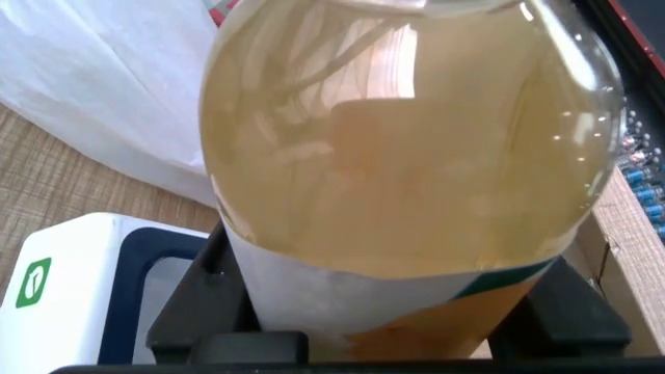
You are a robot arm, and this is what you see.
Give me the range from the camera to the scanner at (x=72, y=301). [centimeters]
11.8 centimeters

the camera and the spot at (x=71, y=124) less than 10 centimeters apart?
nope

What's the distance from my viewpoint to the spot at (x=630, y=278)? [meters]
0.216 meters

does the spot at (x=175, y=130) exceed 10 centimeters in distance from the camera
yep

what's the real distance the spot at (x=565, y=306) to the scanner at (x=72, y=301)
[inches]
5.9 inches

